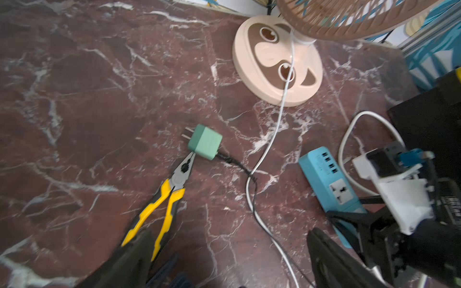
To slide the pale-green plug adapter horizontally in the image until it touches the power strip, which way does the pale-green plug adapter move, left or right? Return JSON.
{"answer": "right"}

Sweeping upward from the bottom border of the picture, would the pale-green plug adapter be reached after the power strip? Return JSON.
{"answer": "yes"}

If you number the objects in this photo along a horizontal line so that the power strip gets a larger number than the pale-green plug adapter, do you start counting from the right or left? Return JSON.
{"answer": "left"}

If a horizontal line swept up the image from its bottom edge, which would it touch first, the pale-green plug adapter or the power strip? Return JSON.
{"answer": "the power strip"}

